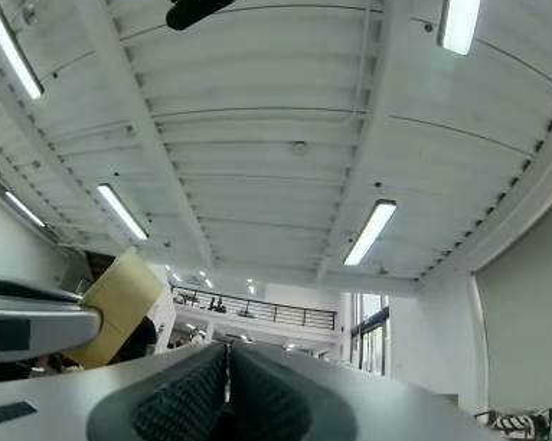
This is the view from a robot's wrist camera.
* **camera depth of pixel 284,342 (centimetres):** 502
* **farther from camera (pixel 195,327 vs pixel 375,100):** pixel 195,327
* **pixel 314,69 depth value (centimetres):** 178
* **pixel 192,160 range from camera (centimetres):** 279
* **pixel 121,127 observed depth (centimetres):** 242
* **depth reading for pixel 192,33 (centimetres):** 156
